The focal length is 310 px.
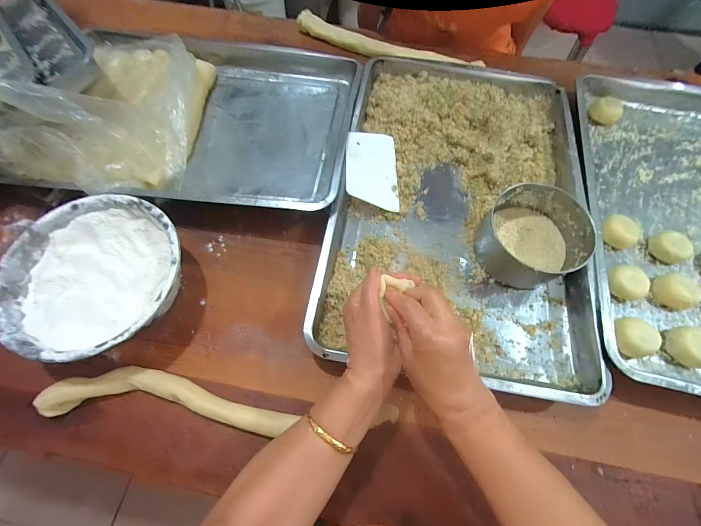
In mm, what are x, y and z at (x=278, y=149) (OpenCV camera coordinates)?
(-135, -214, 576)

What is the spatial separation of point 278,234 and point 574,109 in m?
0.587

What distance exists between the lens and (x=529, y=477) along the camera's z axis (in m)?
0.269

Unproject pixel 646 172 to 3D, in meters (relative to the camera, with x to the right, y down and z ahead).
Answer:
(0.547, -0.168, 0.567)

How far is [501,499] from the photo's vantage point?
268 millimetres

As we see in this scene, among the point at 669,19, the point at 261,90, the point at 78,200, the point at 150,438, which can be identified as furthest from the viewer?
the point at 669,19

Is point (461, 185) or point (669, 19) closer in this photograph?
point (461, 185)

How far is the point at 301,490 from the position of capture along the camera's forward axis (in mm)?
282

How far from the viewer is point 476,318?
1.464 ft

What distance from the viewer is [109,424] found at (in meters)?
0.399

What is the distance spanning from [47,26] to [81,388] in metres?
0.764

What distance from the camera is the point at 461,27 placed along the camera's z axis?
2.260 feet

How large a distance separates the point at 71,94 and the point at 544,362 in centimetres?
76.1

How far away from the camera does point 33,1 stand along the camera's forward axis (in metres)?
0.632

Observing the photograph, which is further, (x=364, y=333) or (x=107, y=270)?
(x=107, y=270)

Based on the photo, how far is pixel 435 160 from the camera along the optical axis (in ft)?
1.857

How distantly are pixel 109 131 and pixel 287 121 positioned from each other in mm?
293

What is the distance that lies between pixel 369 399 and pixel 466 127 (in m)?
0.528

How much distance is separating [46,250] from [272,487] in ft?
1.498

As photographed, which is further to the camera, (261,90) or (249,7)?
(249,7)

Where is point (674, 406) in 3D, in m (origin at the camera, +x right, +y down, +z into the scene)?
(0.429, 0.190, 0.406)

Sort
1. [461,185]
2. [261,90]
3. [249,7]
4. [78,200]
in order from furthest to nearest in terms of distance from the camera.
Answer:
[249,7], [261,90], [461,185], [78,200]

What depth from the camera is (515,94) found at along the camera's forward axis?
62.5 cm
